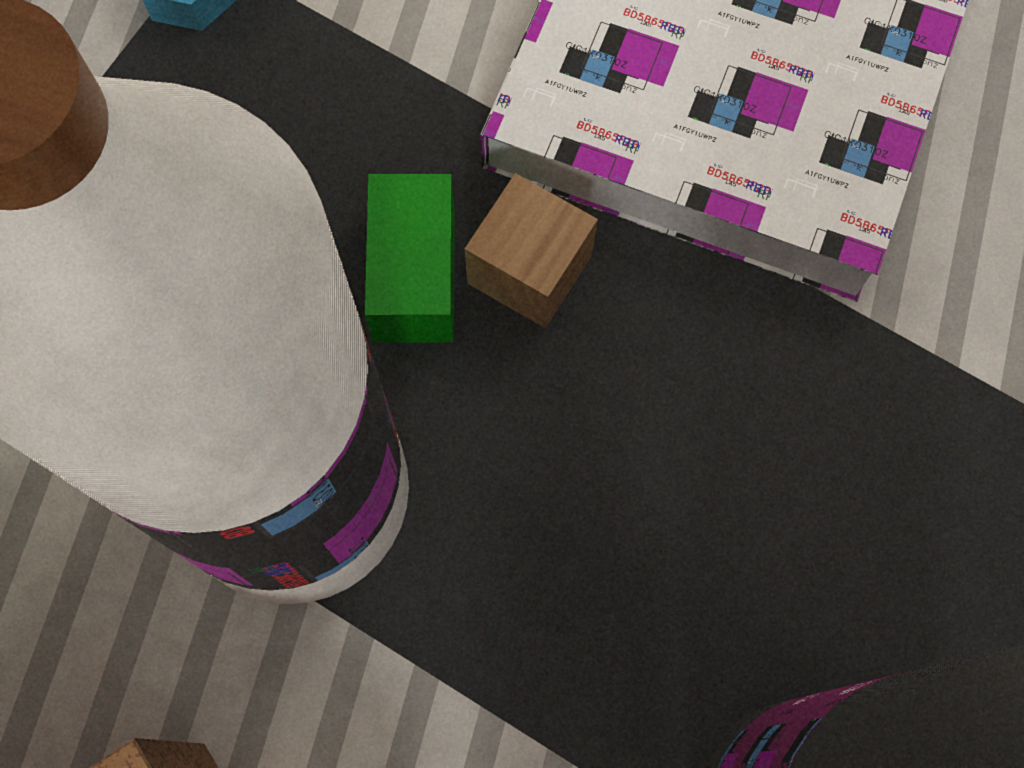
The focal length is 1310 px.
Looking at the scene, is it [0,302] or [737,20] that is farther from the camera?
[737,20]

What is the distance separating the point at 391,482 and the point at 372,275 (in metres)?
0.090

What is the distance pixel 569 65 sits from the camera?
51.9 centimetres

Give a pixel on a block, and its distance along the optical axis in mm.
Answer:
(530, 250), 491 mm

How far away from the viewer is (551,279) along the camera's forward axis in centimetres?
48.8

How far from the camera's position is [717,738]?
0.477 meters

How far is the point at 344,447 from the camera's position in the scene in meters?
0.348

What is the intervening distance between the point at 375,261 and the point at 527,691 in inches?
6.67

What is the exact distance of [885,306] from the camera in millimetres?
524

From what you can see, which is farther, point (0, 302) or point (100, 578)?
point (100, 578)

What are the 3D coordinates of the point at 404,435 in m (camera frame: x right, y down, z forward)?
(-0.042, 0.020, 0.508)

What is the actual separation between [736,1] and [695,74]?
37 mm

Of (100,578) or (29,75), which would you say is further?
(100,578)

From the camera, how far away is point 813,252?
49.8cm

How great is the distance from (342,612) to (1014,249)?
0.304 meters

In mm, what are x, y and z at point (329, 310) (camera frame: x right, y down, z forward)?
(-39, -16, 283)

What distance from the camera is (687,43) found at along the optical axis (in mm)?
522

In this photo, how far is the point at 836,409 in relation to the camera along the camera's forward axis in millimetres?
512
